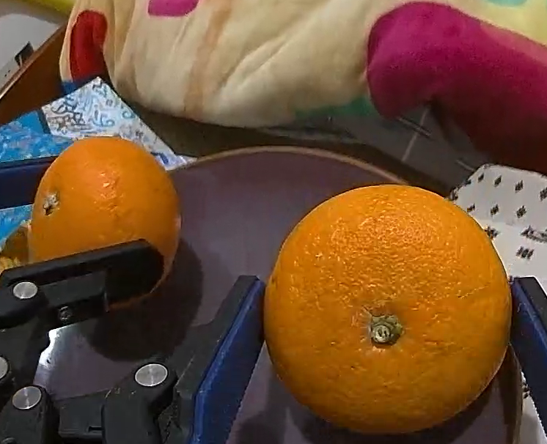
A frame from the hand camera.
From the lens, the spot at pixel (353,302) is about 10 cm away.
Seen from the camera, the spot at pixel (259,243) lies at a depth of 18 cm.
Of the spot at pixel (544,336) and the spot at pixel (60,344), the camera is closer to the spot at pixel (544,336).
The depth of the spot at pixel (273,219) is 19 cm.
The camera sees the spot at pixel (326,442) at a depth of 14 cm.
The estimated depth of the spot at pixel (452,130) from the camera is 34 cm.
